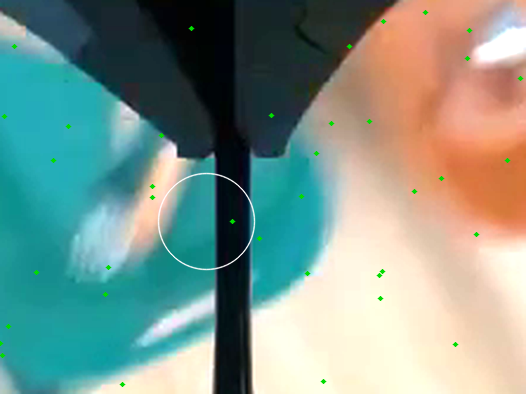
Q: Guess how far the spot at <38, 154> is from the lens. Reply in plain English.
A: I'd say 45.8 centimetres.
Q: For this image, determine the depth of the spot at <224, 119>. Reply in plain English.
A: Close to 9.5 centimetres.
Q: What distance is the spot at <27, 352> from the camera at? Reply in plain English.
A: That's 36.5 centimetres.
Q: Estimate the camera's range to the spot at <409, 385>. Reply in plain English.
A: Around 47.8 centimetres.
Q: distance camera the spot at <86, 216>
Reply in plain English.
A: Roughly 46.4 centimetres from the viewpoint.
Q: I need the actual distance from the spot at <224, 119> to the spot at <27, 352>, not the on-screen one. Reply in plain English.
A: Approximately 30.3 centimetres.
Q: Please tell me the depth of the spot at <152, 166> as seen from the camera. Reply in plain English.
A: The depth is 45.7 centimetres.
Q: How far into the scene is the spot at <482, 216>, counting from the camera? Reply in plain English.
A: 33.6 centimetres.
